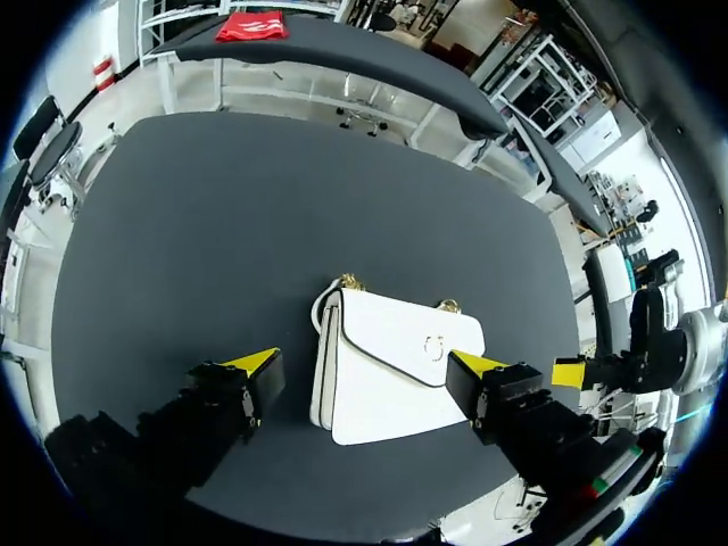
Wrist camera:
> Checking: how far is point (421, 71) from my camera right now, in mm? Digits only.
750
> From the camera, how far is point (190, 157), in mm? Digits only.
270
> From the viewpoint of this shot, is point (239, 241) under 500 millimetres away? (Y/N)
Y
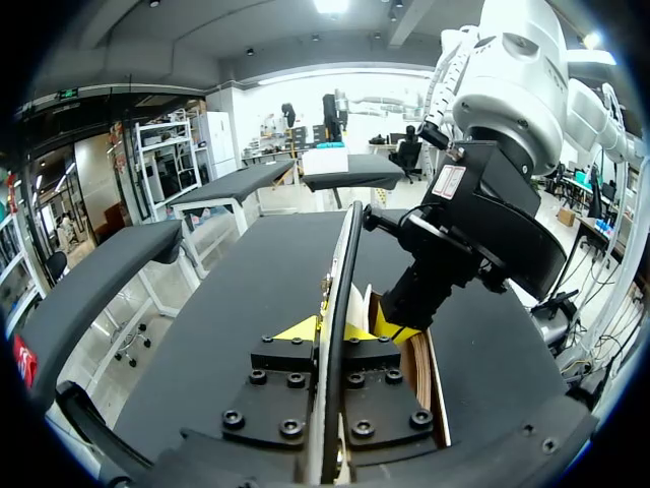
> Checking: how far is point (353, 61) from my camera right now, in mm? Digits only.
4094
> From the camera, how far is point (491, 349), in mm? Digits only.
226
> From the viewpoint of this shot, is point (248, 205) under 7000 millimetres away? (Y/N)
Y
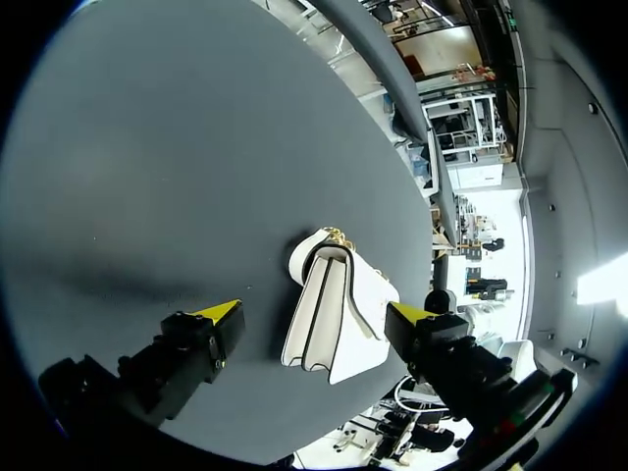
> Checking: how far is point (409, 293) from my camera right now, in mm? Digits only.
543
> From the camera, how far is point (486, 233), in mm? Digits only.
4252
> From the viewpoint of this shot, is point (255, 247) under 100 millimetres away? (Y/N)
N
